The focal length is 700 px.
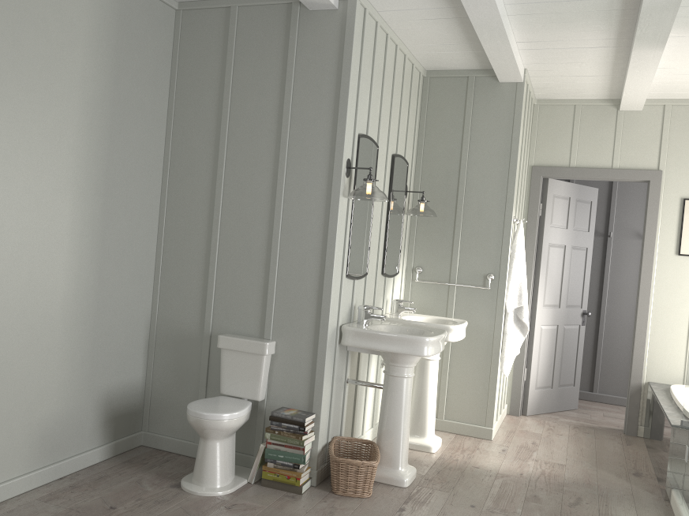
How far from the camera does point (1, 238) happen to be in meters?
3.08

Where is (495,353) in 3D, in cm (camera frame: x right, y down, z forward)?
(112, 71, 537)

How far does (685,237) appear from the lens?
19.4 feet

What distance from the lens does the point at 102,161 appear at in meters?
3.70

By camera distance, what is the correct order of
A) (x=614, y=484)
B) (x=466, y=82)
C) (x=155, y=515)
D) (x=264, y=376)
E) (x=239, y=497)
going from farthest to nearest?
(x=466, y=82) → (x=614, y=484) → (x=264, y=376) → (x=239, y=497) → (x=155, y=515)

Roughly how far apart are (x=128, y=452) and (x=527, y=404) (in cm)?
365

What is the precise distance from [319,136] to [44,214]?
5.08 ft

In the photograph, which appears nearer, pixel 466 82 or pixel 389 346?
pixel 389 346

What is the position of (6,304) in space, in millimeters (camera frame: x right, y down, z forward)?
(-1580, 217, 3138)

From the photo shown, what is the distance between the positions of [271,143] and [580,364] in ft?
13.8

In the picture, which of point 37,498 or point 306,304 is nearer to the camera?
point 37,498

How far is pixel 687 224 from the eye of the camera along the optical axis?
19.4ft

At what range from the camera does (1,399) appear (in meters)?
3.16

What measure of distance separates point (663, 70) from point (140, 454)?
14.4 feet

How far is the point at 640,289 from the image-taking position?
19.7ft

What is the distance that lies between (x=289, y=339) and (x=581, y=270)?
373 cm

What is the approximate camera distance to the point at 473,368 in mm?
5423

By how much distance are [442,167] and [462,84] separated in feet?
2.13

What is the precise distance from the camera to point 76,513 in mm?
3187

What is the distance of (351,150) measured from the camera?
13.3 ft

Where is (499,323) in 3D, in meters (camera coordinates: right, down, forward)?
(1.15, 0.49, 5.36)

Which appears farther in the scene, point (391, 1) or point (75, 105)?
point (391, 1)

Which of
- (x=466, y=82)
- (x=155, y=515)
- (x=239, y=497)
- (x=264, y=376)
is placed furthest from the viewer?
(x=466, y=82)
